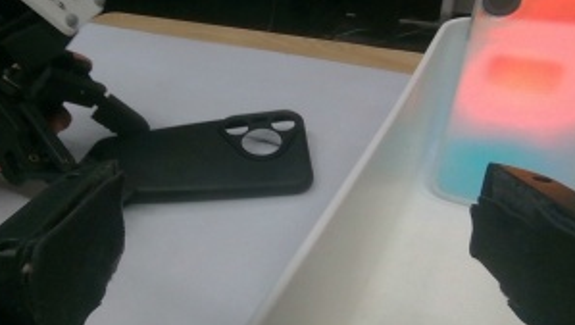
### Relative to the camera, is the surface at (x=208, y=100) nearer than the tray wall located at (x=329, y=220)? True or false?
False.

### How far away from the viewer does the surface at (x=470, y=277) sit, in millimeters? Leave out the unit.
223

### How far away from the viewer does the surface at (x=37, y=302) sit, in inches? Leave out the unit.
2.4

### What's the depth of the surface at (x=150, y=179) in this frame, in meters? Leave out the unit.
0.282

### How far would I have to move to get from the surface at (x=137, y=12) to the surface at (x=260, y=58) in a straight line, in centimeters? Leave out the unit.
130.4

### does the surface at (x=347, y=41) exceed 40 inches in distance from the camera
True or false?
True.

